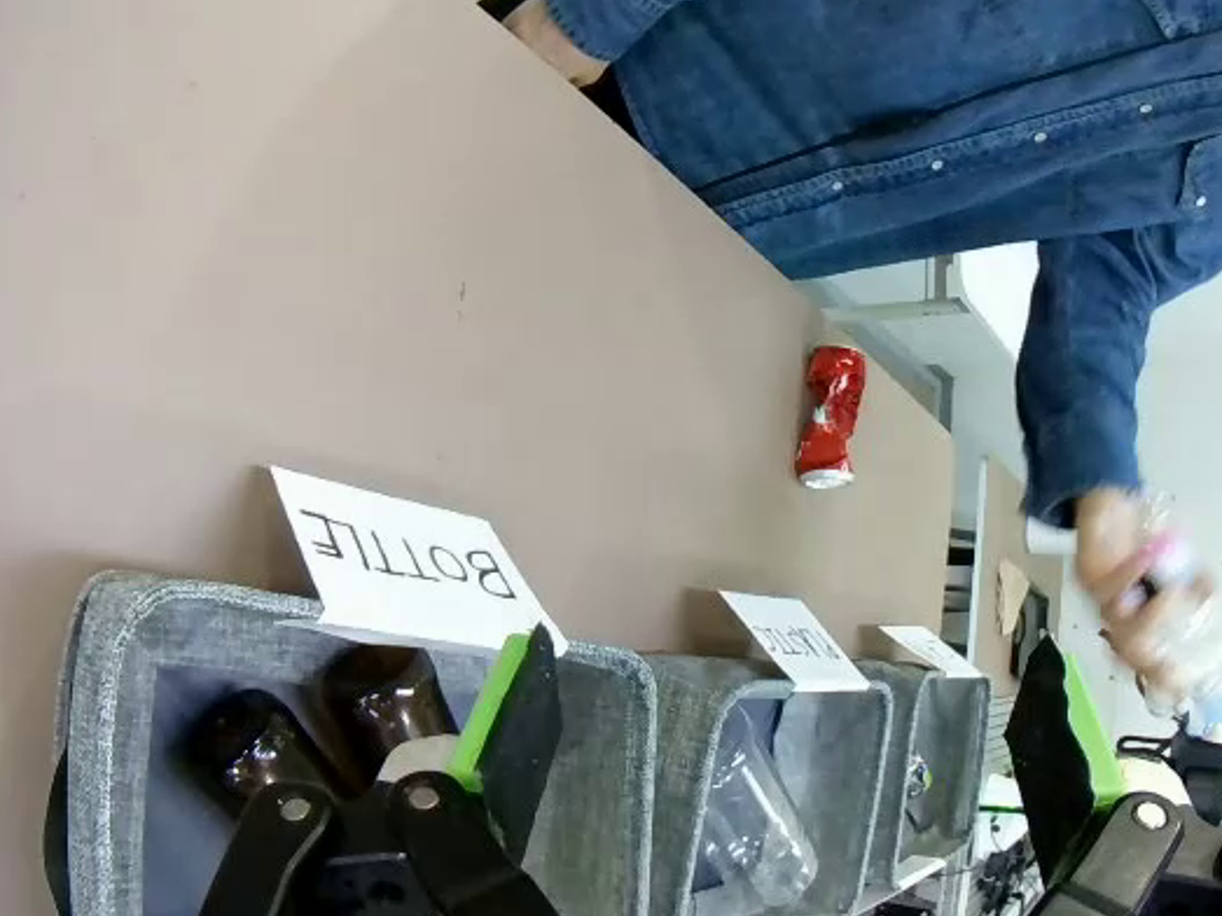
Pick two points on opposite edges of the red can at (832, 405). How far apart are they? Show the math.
Physical size ≈ 13.1 cm
Edge pixels: (823, 486), (839, 347)
Apparent size = √((839 - 823)² + (486 - 347)²) = 140 px
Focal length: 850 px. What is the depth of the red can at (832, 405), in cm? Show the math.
Depth = focal length · physical size / apparent size = 850 · 13.1 / 140 = 79.5 cm
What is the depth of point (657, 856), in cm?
47.4
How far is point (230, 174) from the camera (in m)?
0.33
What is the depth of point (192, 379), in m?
0.32
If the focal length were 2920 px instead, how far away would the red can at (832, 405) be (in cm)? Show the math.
Depth = focal length · physical size / apparent size = 2920 · 13.1 / 140 = 273.2 cm
